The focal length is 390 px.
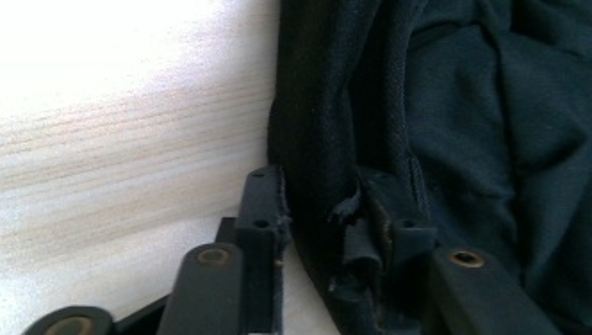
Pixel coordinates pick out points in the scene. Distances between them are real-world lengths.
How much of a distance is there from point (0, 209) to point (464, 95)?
17.3cm

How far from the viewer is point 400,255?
0.245ft

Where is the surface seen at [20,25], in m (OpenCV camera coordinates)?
(-0.072, -0.037, 0.100)

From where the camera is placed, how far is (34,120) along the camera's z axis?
10.2 centimetres

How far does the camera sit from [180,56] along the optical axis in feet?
0.393

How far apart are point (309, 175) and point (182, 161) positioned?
45 mm

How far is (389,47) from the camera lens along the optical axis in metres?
0.106

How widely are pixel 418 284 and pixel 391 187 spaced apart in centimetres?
2.6

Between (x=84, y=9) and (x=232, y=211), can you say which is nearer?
(x=84, y=9)

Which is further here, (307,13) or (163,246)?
(163,246)

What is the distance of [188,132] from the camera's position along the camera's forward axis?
0.122 m

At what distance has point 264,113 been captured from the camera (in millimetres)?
134

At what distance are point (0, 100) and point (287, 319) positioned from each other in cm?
11.3

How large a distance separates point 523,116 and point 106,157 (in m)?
0.173

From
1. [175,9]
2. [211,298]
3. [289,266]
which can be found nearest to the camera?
[211,298]

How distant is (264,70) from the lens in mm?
134

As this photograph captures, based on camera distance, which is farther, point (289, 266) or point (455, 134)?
point (455, 134)

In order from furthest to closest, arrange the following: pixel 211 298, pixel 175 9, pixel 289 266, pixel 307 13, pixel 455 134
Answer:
pixel 455 134
pixel 289 266
pixel 175 9
pixel 307 13
pixel 211 298

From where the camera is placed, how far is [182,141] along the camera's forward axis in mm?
121

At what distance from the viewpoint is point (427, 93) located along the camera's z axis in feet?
0.536

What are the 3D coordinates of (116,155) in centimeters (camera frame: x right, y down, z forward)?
(-5.3, -0.3, 11.2)

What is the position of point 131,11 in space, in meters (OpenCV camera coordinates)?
(-0.048, -0.045, 0.113)
